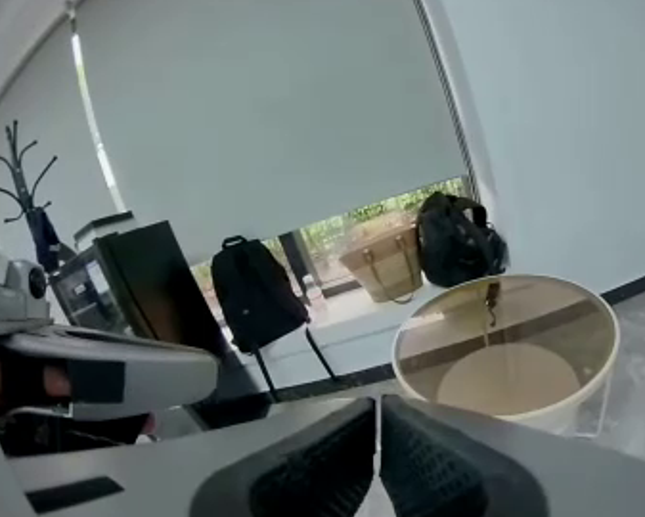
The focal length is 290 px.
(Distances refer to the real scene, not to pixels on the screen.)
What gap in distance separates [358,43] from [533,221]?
3.495 feet

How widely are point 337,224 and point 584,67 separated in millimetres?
1338

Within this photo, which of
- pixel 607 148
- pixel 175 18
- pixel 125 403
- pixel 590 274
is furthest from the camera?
pixel 175 18

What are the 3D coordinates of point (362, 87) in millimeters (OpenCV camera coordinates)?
(152, -741, 1133)

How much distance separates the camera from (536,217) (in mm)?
958

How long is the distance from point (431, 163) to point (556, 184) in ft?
1.773

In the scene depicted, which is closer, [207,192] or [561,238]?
[561,238]

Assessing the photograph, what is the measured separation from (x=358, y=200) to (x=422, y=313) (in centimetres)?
60.1

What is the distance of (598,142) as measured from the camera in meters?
0.806

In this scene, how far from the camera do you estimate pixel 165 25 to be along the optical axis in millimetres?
1186

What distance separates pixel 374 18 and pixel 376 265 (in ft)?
3.580

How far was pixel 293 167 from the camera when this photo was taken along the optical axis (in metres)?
1.295

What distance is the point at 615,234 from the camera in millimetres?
895

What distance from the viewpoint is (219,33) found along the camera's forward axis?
116.0 centimetres

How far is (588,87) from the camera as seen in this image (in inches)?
29.47

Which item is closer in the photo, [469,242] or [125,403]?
[125,403]

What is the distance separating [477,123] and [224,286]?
127.6 centimetres

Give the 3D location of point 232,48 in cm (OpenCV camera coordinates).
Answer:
(-45.0, -95.6, 117.4)

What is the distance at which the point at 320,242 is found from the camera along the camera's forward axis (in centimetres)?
153.1

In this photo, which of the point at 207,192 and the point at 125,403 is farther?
the point at 207,192

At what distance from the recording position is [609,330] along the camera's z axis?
0.483 metres

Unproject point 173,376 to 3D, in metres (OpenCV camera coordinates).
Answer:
(-0.076, 0.058, 0.137)

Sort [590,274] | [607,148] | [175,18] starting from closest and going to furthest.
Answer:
[607,148] → [590,274] → [175,18]
